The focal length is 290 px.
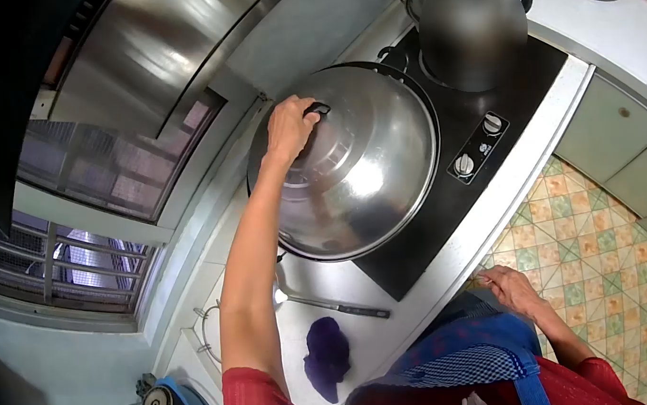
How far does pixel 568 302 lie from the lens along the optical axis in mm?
902

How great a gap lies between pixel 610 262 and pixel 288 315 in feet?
4.43

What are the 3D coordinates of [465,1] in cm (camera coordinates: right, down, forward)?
(27.0, -42.5, 45.0)

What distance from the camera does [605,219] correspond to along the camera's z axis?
85.5 centimetres

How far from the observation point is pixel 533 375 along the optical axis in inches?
7.16

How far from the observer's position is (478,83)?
67.0 centimetres

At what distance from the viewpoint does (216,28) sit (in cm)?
53.9

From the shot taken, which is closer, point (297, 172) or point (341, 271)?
point (297, 172)

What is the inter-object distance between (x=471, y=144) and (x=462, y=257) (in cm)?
25.6

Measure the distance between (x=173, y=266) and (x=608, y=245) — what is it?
5.674 ft

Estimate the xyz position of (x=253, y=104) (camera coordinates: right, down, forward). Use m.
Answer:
(-0.192, -0.247, 0.721)

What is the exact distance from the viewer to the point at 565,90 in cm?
48.9

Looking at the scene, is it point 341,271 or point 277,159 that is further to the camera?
point 341,271

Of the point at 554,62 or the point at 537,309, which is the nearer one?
the point at 537,309

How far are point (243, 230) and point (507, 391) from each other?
332 mm

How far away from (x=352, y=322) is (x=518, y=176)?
0.51m

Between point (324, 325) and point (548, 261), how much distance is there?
1.04m

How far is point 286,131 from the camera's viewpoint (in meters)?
0.40

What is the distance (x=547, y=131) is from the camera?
0.50 m

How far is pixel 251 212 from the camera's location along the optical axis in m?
0.36

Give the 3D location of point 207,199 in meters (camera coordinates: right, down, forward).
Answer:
(-0.335, -0.005, 0.788)
